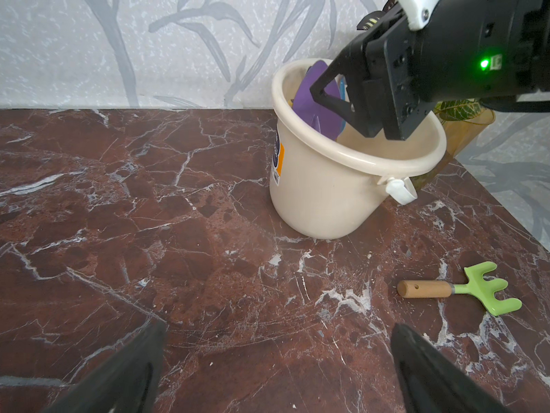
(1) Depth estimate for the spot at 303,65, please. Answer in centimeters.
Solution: 31.5
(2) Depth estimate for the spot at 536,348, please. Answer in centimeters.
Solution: 34.0
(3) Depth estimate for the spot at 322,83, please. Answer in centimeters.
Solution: 21.2
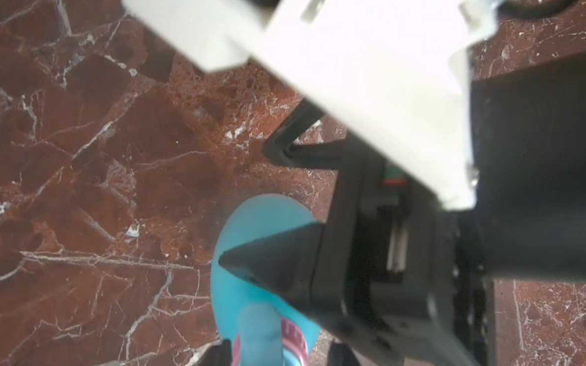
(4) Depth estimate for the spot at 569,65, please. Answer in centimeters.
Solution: 8.1
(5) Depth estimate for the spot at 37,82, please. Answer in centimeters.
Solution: 25.0
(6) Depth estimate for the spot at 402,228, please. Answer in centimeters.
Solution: 8.2
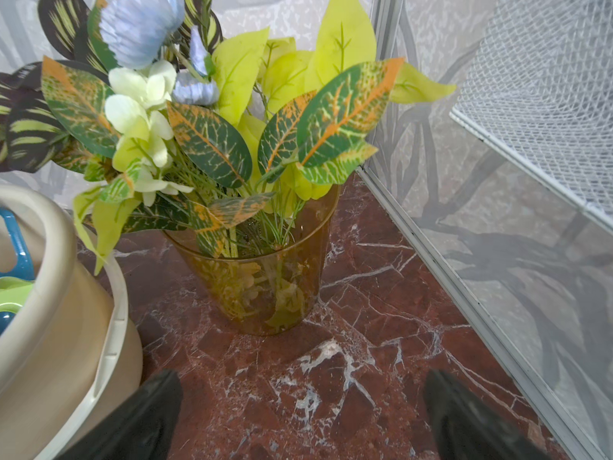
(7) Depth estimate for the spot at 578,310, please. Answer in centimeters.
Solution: 27.9
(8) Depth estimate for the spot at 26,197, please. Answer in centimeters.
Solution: 19.2
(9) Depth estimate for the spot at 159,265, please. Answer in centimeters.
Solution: 37.2
